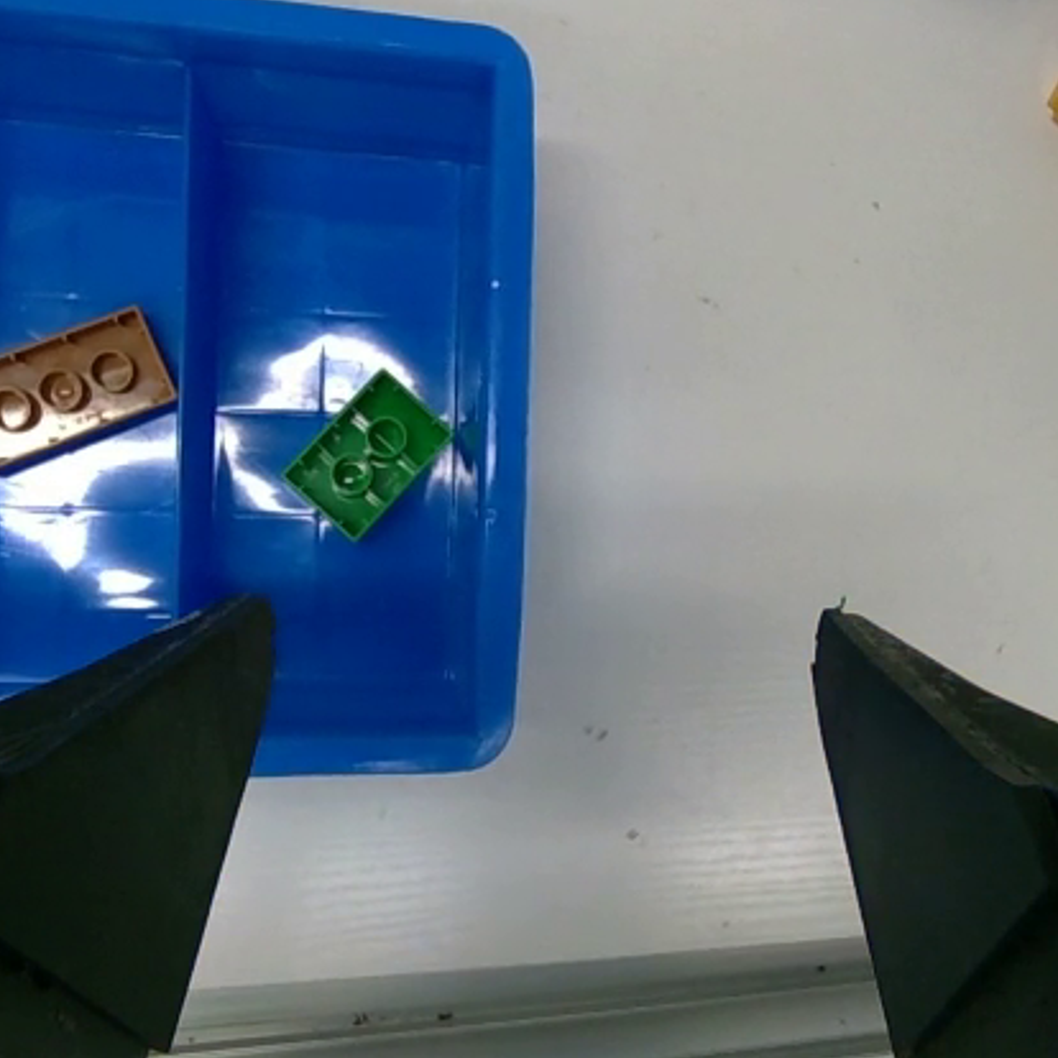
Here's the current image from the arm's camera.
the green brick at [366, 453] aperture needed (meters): 0.03
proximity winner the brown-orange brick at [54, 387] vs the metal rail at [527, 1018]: brown-orange brick
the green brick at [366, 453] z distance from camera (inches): 13
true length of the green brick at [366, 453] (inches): 2
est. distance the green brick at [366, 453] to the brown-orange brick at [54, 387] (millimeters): 97
